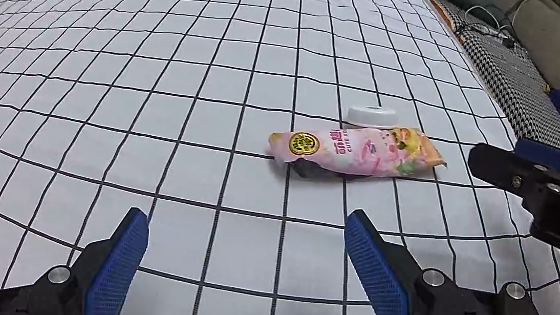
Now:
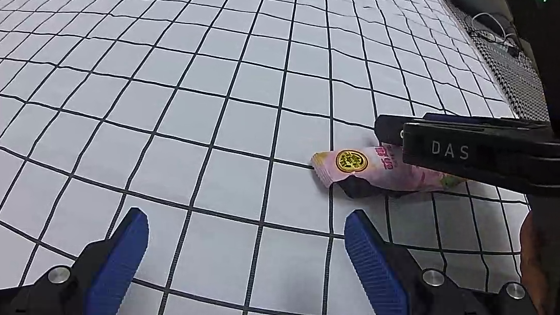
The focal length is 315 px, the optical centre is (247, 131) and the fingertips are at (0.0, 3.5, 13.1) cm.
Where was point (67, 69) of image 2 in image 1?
[56, 79]
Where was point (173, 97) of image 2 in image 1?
[148, 99]
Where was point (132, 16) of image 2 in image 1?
[116, 28]
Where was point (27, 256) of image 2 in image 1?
[18, 240]
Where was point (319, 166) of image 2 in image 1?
[273, 150]
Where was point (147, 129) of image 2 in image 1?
[123, 129]
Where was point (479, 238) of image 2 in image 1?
[446, 223]
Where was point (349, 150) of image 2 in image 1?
[302, 133]
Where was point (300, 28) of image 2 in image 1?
[271, 31]
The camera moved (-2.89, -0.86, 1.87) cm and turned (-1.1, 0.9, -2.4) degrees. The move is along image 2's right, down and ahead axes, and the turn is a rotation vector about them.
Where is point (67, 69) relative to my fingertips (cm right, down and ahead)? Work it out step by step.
Match in image 1: (56, 79)
Lens distortion: too large to triangulate
Depth by eye ≈ 23.5 cm
Right of the camera ≈ -15.4 cm
Down from the camera ≈ -5.3 cm
From the fingertips = (right, down, depth) - fingertips = (-15.4, -5.3, 23.5) - (0.0, 3.5, 13.1) = (-15.4, -8.8, 10.4) cm
Between the fingers? no
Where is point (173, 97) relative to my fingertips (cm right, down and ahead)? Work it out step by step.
Match in image 1: (148, 99)
Lens distortion: too large to triangulate
Depth by eye ≈ 22.5 cm
Right of the camera = (x - centre x) × depth / focal length = (173 - 247) × 22.5 / 315 = -5.3 cm
Down from the camera = (y - centre y) × depth / focal length = (97 - 131) × 22.5 / 315 = -2.4 cm
From the fingertips = (right, down, depth) - fingertips = (-5.3, -2.4, 22.5) - (0.0, 3.5, 13.1) = (-5.3, -5.9, 9.4) cm
Between the fingers? no
